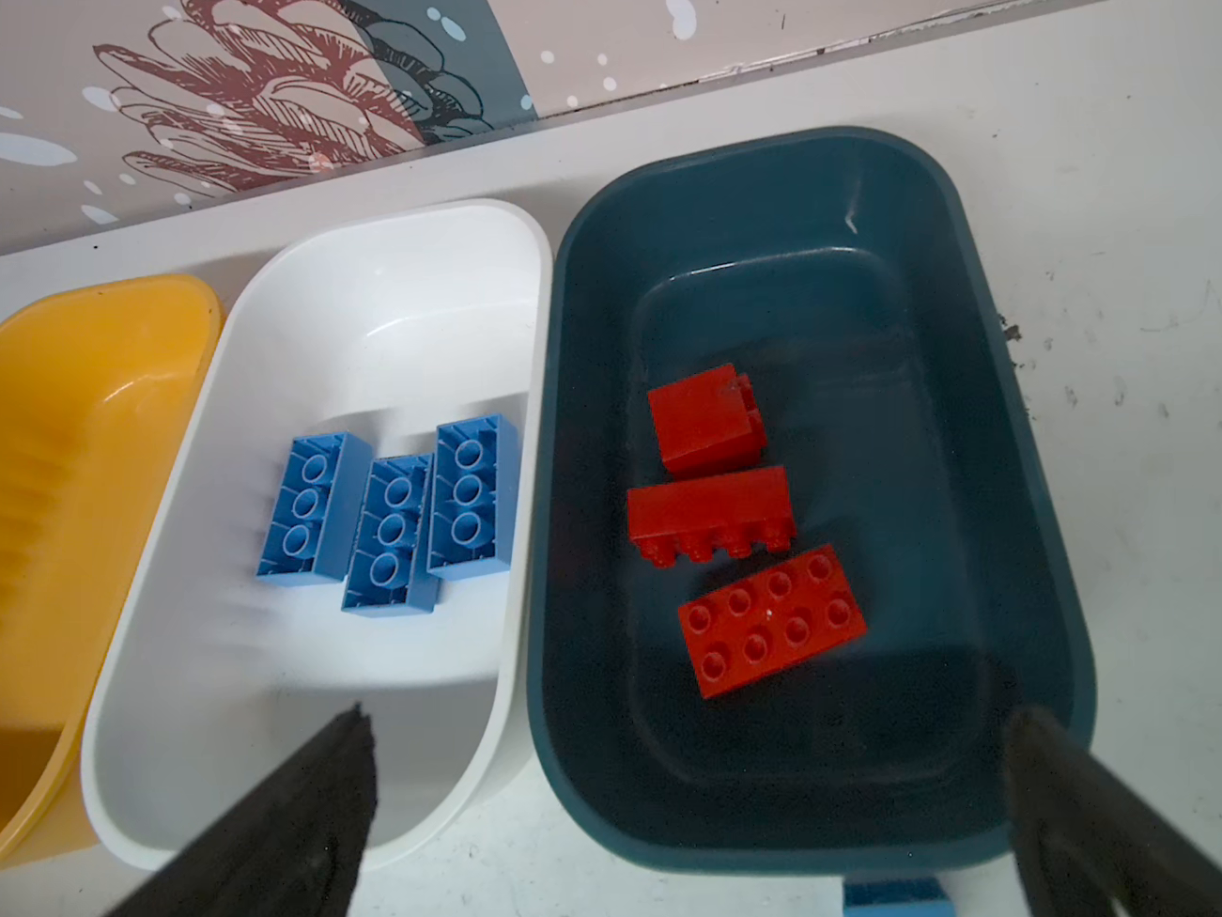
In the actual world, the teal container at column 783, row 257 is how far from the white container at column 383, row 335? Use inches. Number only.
8.7

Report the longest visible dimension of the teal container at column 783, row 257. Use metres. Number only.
0.244

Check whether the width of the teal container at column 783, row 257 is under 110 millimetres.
No.

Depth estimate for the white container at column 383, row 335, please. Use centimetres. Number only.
35.0

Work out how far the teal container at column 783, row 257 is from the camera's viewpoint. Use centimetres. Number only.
31.5

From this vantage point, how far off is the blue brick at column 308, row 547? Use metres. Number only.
0.285

